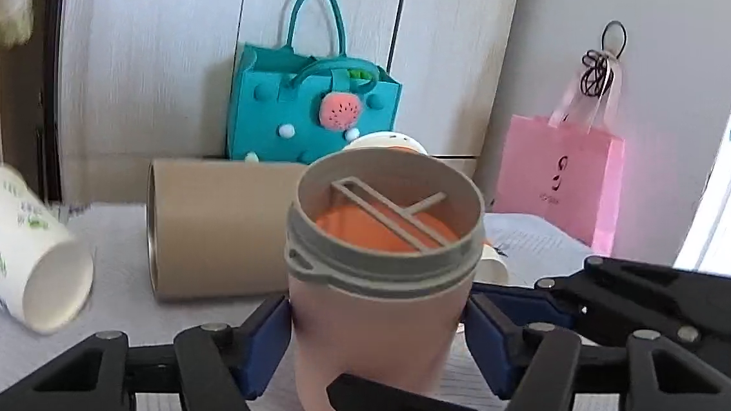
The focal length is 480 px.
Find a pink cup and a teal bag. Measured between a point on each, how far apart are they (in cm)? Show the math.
Pink cup: at (376, 313), depth ≈ 12.2 cm
Teal bag: at (294, 106), depth ≈ 78.2 cm
Gap across the image ≈ 21.5 cm
Depth gap = 78.2 − 12.2 = 66.0 cm
Straight-line distance = √(gap across the image² + depth gap²) = √(21.5² + 66.0²) = 69.4 cm
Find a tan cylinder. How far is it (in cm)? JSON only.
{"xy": [215, 217], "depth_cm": 22.7}
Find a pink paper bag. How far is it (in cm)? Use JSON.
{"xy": [559, 168], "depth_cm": 95.9}
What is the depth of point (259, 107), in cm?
76.3
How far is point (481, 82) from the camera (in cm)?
120.7
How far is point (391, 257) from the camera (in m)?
0.116
